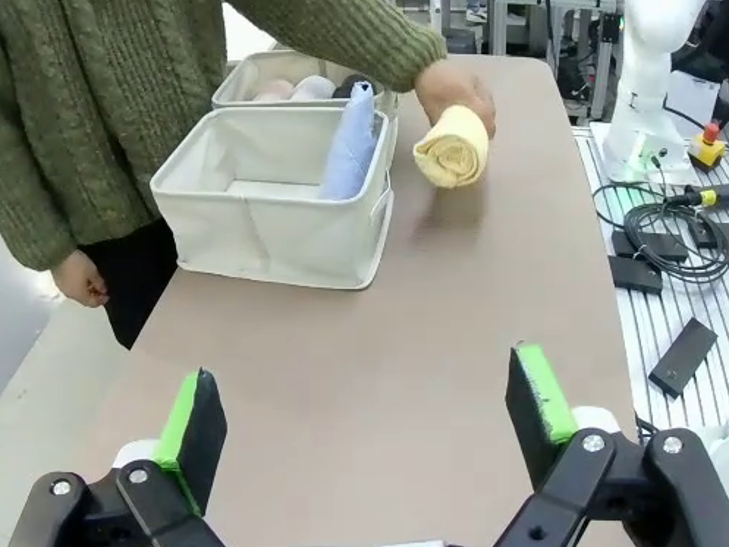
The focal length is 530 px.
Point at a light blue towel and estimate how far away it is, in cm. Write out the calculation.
Pixel: (354, 144)
Endpoints: (334, 138), (374, 148)
Span in pixels = √((374 - 334)² + (148 - 138)²) = 41 px
Real span ≈ 5.3 cm
Distance = focal length × real span / span in pixels = 530 × 5.3 / 41 = 68.5 cm
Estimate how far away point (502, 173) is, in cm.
82.0
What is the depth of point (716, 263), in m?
0.742
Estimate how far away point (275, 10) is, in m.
0.745
